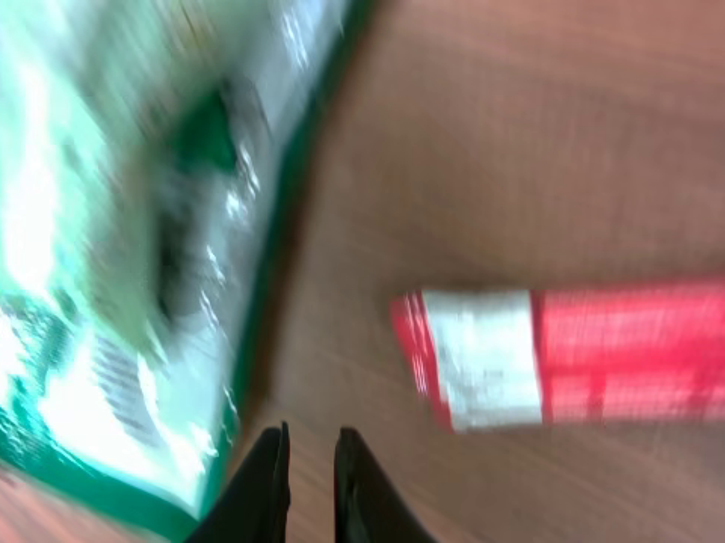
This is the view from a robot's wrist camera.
Does the TCP fall short of the teal packet at x=109, y=424 after 3.6 cm along its heading?
yes

In the left-right direction, how far is the teal packet at x=109, y=424 from the fingers?
left 6.7 cm

